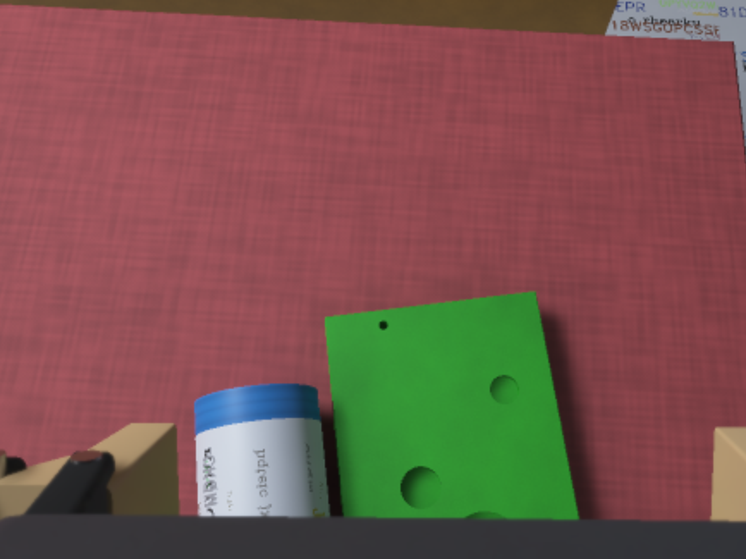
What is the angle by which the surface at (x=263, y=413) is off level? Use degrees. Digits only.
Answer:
14
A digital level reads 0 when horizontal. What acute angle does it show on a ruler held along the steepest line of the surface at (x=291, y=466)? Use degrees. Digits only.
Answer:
36
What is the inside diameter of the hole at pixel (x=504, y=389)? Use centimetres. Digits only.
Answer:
1.4
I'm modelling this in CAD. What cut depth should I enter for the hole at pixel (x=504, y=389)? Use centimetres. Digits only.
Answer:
0.4
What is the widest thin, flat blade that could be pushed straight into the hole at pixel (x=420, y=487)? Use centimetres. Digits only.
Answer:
1.8
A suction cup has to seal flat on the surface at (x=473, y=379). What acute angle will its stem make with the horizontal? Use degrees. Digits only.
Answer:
90
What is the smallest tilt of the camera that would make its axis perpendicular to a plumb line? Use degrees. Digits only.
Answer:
71
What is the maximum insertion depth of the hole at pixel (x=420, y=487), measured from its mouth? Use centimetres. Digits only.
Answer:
0.7
